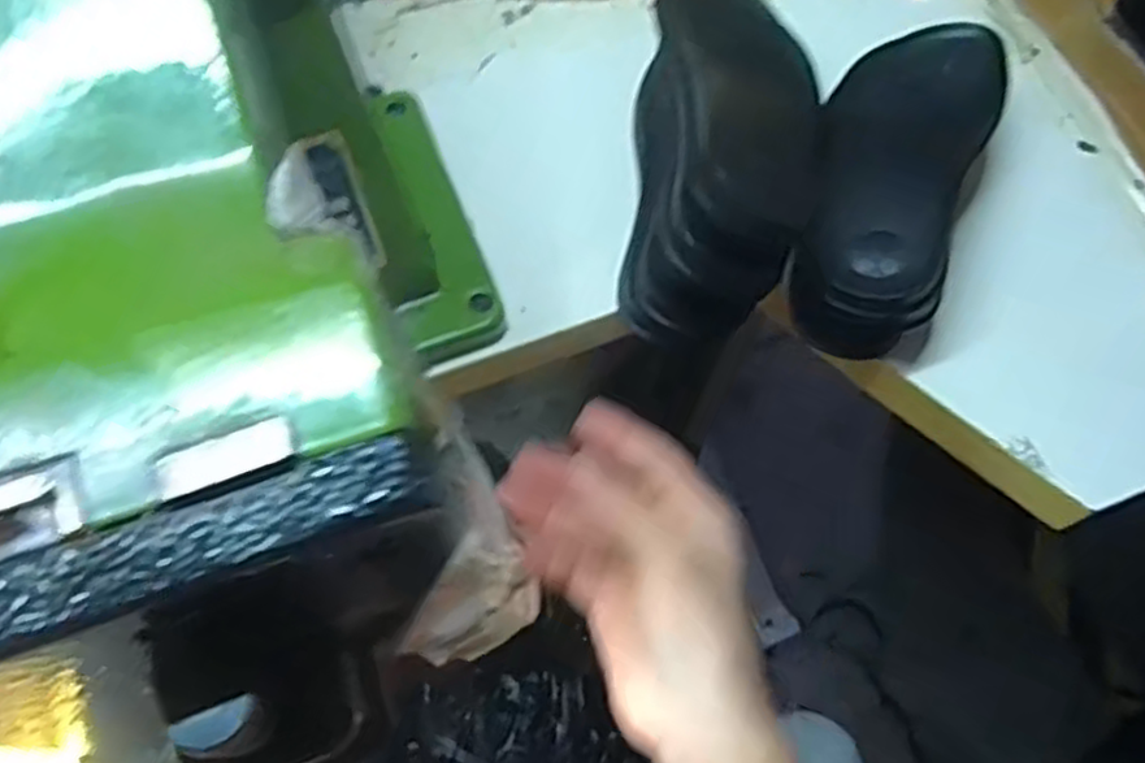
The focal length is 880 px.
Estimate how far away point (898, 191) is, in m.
0.480
